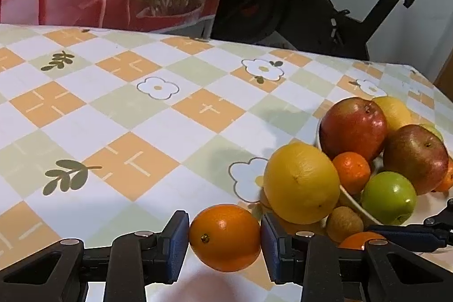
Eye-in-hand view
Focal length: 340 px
Imagine wiping the image blank with a sideways stroke beginning at the left border. Does the lemon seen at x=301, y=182 vanish ahead of the centre point?
A) no B) yes
A
Which side of the lemon would I tap, right or left as seen in the image, to move it farther from the green apple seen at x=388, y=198?
A) right B) left
A
